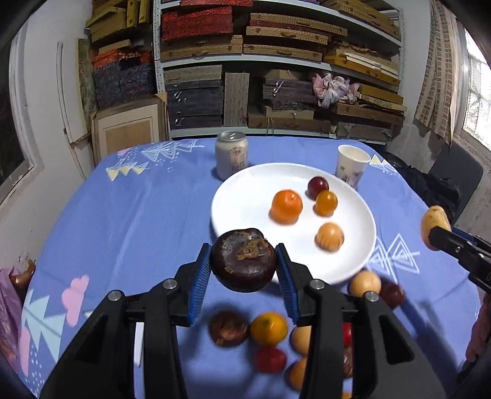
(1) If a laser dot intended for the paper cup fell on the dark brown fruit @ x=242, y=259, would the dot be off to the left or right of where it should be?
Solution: left
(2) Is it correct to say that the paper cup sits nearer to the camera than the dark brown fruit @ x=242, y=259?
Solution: no
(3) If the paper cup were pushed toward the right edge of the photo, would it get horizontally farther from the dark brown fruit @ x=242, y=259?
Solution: yes
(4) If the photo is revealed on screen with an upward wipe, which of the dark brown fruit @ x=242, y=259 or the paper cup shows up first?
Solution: the dark brown fruit
